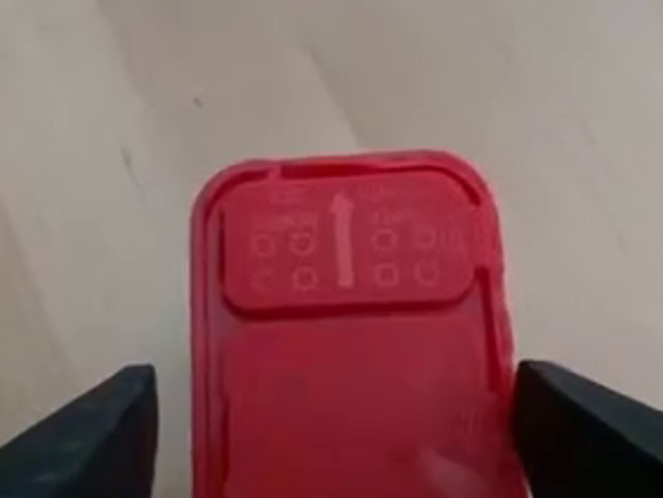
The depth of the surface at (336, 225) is 11.8 centimeters.
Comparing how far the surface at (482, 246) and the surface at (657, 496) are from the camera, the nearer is the surface at (657, 496).
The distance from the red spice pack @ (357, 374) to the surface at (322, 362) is 0.5 centimeters.
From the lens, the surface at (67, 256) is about 20.2 centimeters away.
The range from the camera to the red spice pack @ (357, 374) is 11.3 centimeters.
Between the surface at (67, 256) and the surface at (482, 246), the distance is 12.7 centimeters.
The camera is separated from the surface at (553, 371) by 10.3 centimeters.
